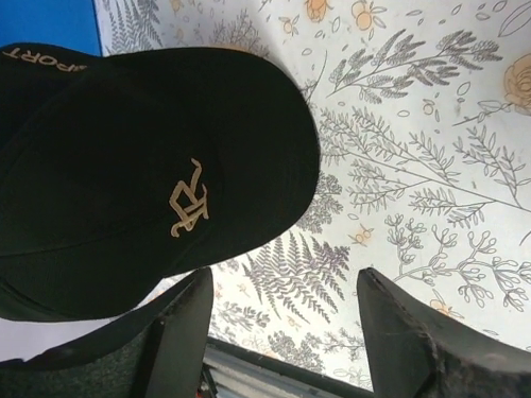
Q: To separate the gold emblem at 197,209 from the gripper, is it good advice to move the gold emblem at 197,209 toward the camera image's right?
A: no
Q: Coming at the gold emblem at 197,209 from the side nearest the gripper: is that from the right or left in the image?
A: right
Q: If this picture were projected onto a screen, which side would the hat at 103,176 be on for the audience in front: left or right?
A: left
